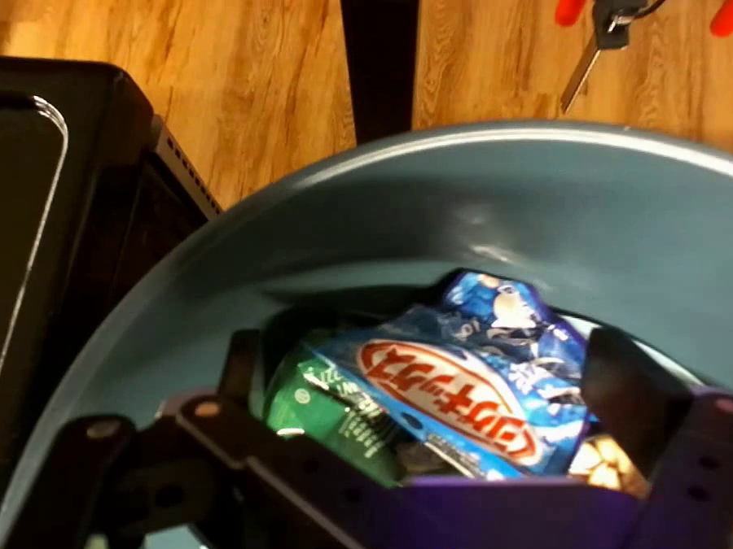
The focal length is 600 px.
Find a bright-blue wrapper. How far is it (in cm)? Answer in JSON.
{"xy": [465, 367], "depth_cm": 20.8}
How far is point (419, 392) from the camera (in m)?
0.201
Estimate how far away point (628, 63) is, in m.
1.261
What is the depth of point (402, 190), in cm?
20.5
